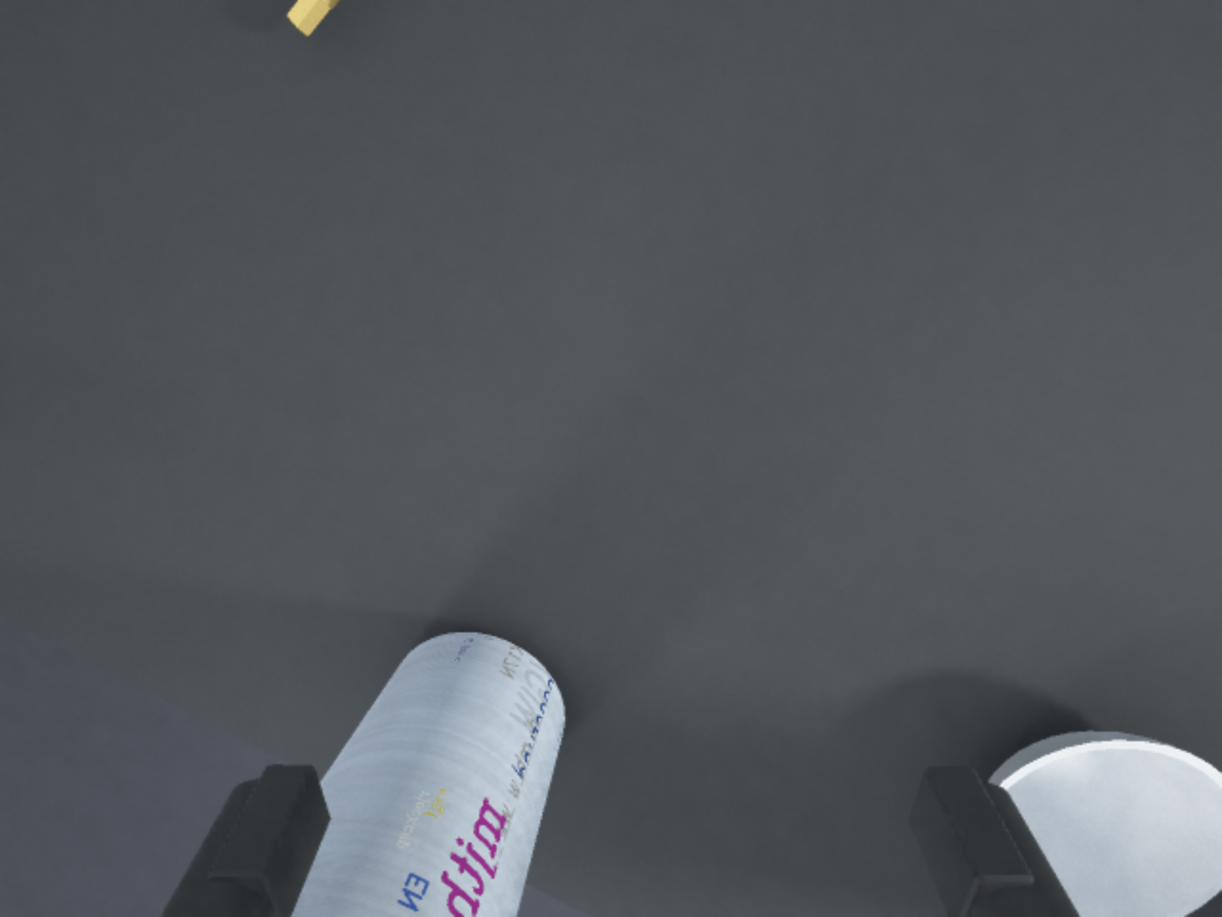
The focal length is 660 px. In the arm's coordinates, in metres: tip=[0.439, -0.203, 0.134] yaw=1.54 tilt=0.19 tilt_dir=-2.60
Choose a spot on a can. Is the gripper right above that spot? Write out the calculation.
Can: at (440, 786)
Where the gripper would land: (653, 511)
Offset right in the picture ≈ -0.052 m
Offset up in the picture ≈ -0.050 m
Picture right, in the arm's axes = (cos(yaw), sin(yaw)) = (cos(1.54), sin(1.54)) = (0.031, 1.000)
Picture up, in the arm's axes = (-sin(yaw), cos(yaw)) = (-1.000, 0.031)
Move = offset right * picture right + offset up * picture up = -0.052 * (0.031, 1.000) + (-0.050) * (-1.000, 0.031) = (0.048, -0.054) m
New position = tip + move = (0.439, -0.203) + (0.048, -0.054) = (0.487, -0.257) m
Distance to move = sqrt(0.048^2 + (-0.054)^2) = 0.072 m
Lined up (within 0.02 m)? 0.072 >= 0.02, so no
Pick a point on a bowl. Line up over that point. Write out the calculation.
Bowl: at (1121, 820)
Where the gripper would land: (653, 511)
Offset right in the picture ≈ 0.165 m
Offset up in the picture ≈ -0.109 m
Picture right, in the arm's axes = (cos(yaw), sin(yaw)) = (cos(1.54), sin(1.54)) = (0.031, 1.000)
Picture up, in the arm's axes = (-sin(yaw), cos(yaw)) = (-1.000, 0.031)
Move = offset right * picture right + offset up * picture up = 0.165 * (0.031, 1.000) + (-0.109) * (-1.000, 0.031) = (0.114, 0.162) m
New position = tip + move = (0.439, -0.203) + (0.114, 0.162) = (0.553, -0.041) m
Distance to move = sqrt(0.114^2 + 0.162^2) = 0.198 m
Lined up already (within 0.02 m)? 0.198 >= 0.02, so no
